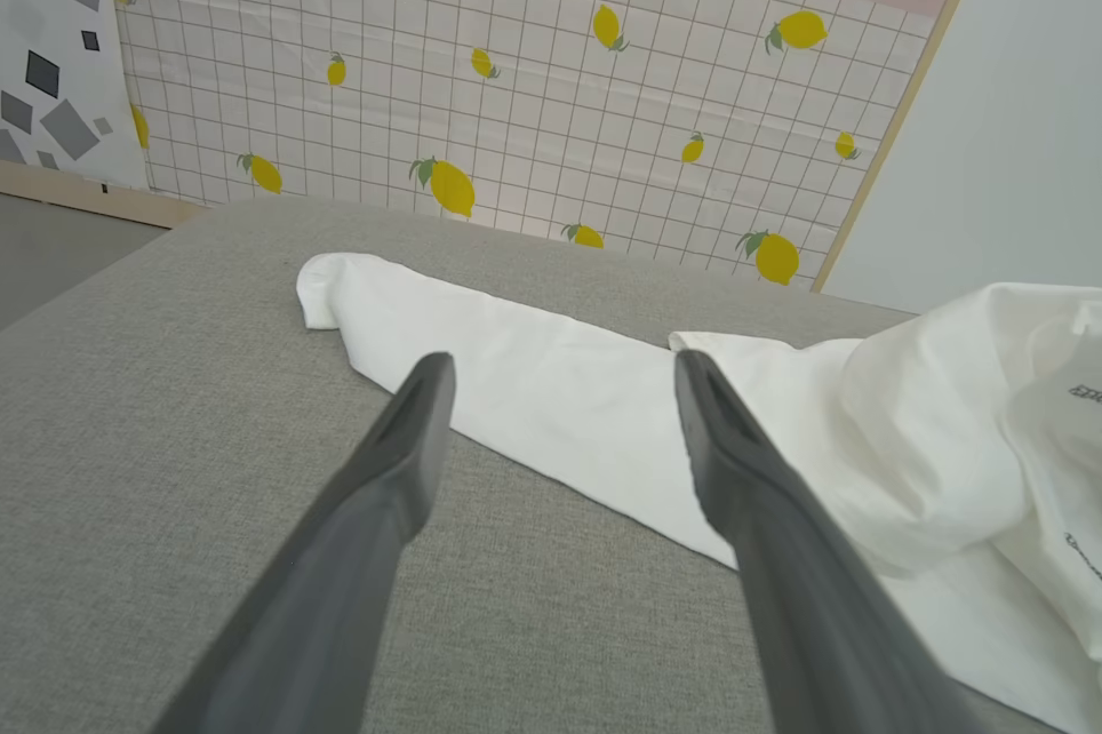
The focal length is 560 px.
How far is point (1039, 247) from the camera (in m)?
1.06
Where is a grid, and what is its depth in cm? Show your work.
Position in the image: (566, 134)
Edge pixels: (122, 31), (881, 136)
Size in pixels = √((881 - 122)² + (136 - 31)²) = 766 px
Real size ≈ 124.5 cm
Distance from the camera = focal length × real size / size in pixels = 560 × 124.5 / 766 = 91.0 cm
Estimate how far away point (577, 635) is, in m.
0.20
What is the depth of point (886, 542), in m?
0.23
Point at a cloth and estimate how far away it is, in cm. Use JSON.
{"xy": [977, 428], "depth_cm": 25.4}
